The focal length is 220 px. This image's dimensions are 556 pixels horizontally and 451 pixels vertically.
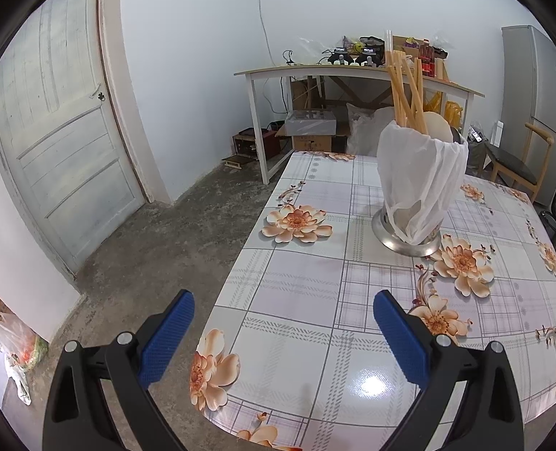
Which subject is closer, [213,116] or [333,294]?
[333,294]

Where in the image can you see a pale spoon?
(438, 121)

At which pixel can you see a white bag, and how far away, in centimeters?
[420, 170], 19.5 centimeters

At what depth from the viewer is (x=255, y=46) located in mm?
1702

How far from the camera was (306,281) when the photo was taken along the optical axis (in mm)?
263

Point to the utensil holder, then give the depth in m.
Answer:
[415, 206], 0.219 m

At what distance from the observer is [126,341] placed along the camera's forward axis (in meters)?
0.06

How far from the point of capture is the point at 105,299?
805 mm

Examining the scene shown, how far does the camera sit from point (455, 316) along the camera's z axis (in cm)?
18.5

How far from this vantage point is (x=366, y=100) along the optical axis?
1.61 metres

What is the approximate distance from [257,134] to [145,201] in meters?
0.96

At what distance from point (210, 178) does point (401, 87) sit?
1.58m

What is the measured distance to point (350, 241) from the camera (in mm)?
305

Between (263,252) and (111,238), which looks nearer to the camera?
(263,252)

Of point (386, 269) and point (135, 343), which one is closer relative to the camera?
point (135, 343)

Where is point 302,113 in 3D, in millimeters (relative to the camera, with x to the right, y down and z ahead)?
(150, -702, 1258)

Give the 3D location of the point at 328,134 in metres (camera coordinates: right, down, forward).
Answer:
(0.285, -0.522, 1.178)

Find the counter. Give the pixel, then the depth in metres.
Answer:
(306,300), 0.242 metres

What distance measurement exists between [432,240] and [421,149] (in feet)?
0.49

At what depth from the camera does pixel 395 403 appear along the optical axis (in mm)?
132

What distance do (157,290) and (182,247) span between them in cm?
27.0
